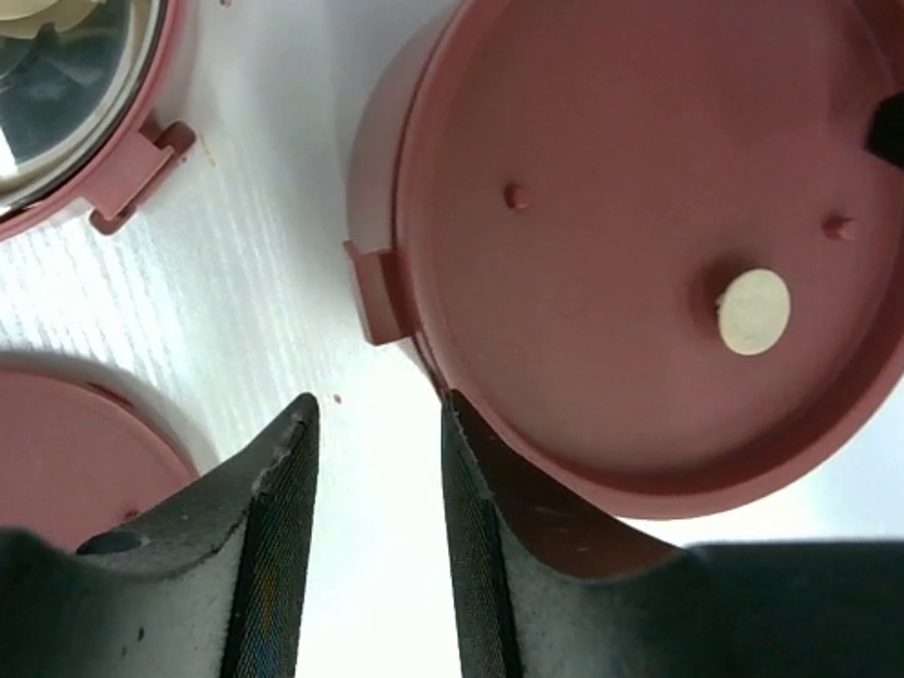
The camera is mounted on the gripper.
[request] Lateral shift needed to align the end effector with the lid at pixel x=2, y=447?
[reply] For the lid at pixel x=2, y=447: 4.8 inches left.
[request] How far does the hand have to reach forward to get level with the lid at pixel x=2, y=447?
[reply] The lid at pixel x=2, y=447: 1.4 inches.
